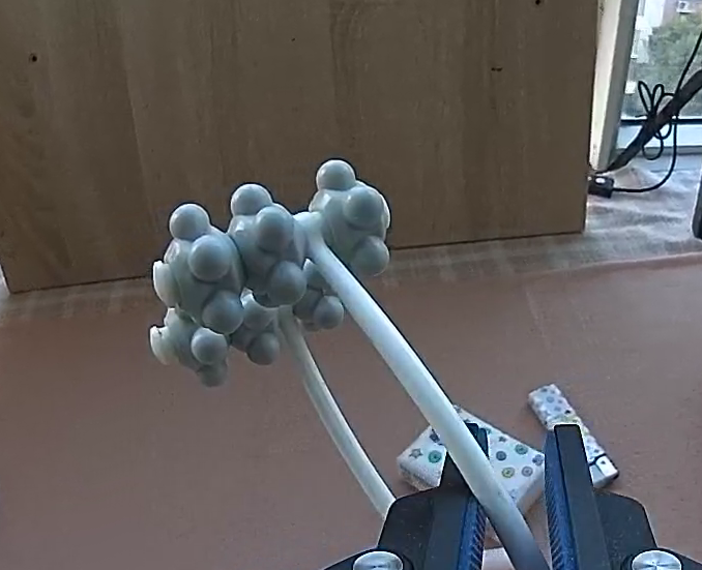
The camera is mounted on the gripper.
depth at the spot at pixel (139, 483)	15.6 inches
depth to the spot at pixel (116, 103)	19.0 inches
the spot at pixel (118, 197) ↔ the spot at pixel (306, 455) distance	11.0 inches
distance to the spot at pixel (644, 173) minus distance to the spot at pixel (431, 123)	4.1 inches
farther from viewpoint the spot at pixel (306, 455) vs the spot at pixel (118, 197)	the spot at pixel (118, 197)
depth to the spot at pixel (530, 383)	16.7 inches
